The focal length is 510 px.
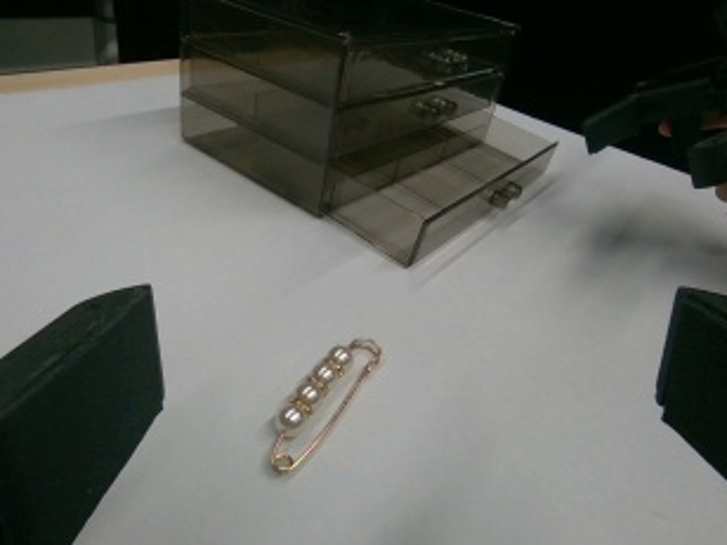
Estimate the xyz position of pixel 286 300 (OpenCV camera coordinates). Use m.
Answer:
(-0.038, 0.014, 0.255)

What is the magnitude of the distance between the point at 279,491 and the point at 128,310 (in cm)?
12.0

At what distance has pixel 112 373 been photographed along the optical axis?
7.4cm

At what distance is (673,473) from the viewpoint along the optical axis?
0.214 meters

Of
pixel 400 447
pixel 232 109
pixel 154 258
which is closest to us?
pixel 400 447

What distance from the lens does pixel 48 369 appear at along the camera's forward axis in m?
0.063

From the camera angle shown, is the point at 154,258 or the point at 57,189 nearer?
the point at 154,258

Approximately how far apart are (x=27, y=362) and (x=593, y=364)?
256mm

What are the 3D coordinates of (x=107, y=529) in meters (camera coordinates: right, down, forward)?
(-0.078, 0.078, 0.155)

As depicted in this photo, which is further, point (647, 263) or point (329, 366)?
point (647, 263)

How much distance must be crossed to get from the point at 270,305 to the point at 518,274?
155mm

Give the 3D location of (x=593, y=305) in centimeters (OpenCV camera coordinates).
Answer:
(13.7, 2.0, 30.3)

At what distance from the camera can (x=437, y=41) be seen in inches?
12.84

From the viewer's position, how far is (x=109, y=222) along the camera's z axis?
27.7 centimetres

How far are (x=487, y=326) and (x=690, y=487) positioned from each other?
11.0 centimetres

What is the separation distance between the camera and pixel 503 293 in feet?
0.970

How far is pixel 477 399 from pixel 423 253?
0.105m

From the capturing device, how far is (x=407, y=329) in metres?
0.255

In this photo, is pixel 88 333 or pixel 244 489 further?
pixel 244 489

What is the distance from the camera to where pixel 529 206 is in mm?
397

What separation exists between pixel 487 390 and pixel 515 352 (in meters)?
0.034

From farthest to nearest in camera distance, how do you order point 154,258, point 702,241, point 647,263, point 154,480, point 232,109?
point 702,241, point 647,263, point 232,109, point 154,258, point 154,480

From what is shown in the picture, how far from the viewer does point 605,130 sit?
348mm
